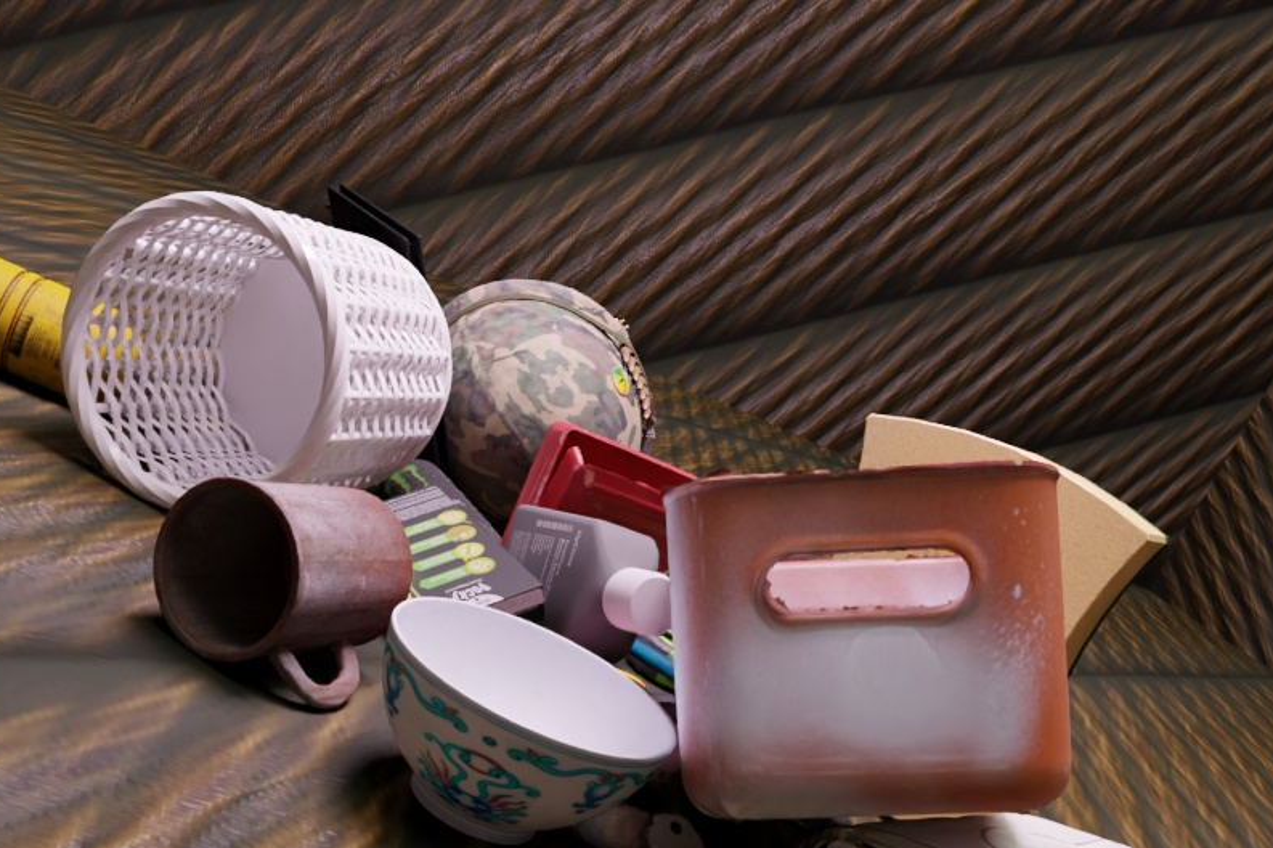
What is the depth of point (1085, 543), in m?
0.941
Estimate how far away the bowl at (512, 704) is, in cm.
69.1
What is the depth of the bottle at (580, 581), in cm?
89.9
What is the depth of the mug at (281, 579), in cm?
75.3
